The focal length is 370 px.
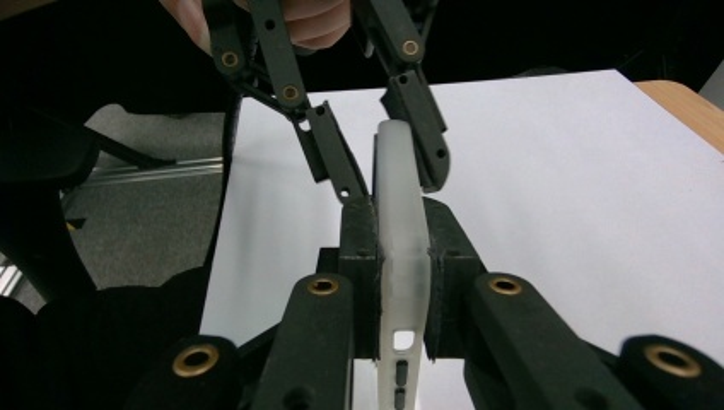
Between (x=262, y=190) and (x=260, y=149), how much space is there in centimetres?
6.7

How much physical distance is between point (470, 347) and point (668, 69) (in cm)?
161.8

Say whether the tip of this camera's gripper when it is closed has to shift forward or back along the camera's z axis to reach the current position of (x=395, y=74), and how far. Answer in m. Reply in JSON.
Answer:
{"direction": "forward", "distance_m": 0.022}

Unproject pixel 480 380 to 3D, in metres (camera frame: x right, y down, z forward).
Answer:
(0.022, 0.033, 0.069)

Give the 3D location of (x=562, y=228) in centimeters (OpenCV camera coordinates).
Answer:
(17.3, 2.0, 31.7)

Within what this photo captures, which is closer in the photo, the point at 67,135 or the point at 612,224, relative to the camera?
the point at 612,224

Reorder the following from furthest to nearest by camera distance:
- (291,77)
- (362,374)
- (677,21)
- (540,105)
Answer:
(677,21), (540,105), (362,374), (291,77)

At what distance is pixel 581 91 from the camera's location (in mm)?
470

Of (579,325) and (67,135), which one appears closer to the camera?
(579,325)

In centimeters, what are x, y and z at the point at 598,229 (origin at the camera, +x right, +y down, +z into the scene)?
(20.3, 2.2, 31.5)

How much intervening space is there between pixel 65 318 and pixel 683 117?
0.730 meters

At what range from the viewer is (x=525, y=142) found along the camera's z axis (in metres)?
0.401

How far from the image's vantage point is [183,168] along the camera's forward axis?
4.639 ft

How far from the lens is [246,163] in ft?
1.287

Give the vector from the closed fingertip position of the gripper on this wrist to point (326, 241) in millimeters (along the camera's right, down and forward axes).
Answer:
(-38, 25, 203)

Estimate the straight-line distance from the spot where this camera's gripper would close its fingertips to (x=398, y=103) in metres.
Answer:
0.044

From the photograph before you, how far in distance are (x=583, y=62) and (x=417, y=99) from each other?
143.9 centimetres

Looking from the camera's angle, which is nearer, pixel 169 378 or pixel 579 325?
pixel 169 378

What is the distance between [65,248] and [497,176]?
503 millimetres

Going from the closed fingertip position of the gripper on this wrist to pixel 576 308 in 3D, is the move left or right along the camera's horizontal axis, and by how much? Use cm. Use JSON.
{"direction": "right", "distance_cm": 14.6}

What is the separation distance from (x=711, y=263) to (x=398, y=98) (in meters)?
0.316

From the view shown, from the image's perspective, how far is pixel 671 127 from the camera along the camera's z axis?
411 mm

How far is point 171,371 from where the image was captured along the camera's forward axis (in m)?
0.054

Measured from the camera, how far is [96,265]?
113.0 cm

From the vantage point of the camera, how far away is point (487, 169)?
14.65 inches

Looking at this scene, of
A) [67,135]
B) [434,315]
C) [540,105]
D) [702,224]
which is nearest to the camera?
[434,315]

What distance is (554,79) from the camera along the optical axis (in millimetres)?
493
